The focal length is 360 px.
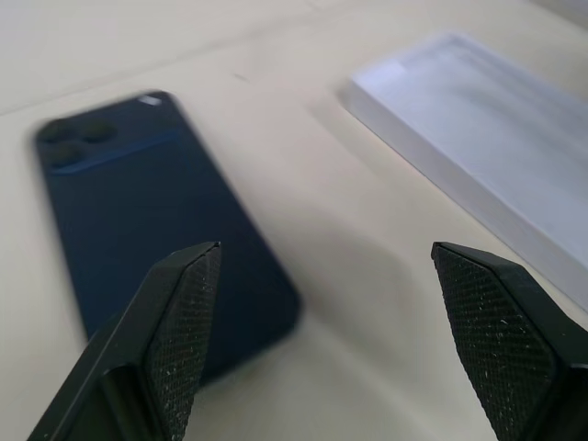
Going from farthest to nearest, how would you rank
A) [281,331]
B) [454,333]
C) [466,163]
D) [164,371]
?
[466,163]
[281,331]
[454,333]
[164,371]

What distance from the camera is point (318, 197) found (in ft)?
0.539

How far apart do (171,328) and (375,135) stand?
0.157 metres

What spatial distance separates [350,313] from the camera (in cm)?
13.1

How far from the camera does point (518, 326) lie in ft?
0.212

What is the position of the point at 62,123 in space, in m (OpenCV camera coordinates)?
(-0.115, -0.049, 0.178)

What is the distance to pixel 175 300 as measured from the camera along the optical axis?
0.068 m

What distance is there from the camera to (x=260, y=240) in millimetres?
144

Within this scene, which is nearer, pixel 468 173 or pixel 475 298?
pixel 475 298

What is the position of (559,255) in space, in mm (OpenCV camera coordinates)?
(107, 14, 144)

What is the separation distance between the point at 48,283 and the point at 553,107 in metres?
0.265

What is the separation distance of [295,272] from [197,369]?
0.064 metres

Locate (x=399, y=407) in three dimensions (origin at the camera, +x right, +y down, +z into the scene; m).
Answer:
(0.033, 0.058, 0.113)

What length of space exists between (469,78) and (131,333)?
228 mm

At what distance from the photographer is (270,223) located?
15.1 cm

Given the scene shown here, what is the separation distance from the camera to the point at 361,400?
0.114 metres

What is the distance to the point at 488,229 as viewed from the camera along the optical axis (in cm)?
16.1

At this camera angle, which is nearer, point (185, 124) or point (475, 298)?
point (475, 298)

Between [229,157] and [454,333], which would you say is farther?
[229,157]

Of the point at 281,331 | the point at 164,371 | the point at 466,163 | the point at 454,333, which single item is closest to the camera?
the point at 164,371

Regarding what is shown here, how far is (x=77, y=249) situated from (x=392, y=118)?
6.05 inches

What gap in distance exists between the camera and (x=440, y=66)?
21.9 cm

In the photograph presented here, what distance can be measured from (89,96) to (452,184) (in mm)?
195
